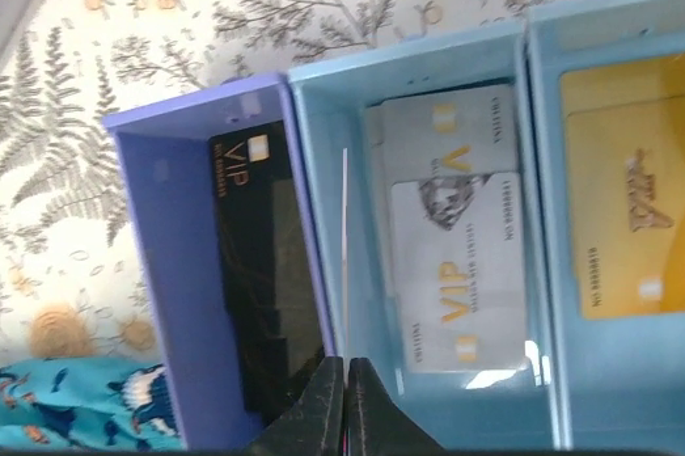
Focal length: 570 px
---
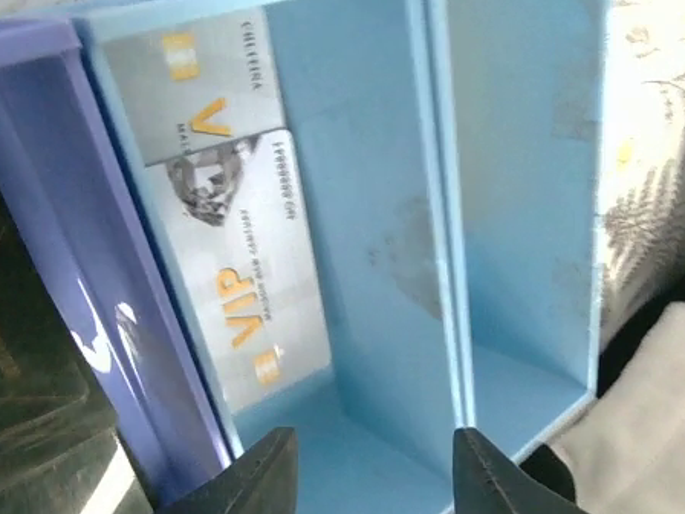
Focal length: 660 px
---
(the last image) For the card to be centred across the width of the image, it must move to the right.
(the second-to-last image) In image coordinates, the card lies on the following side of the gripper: right.
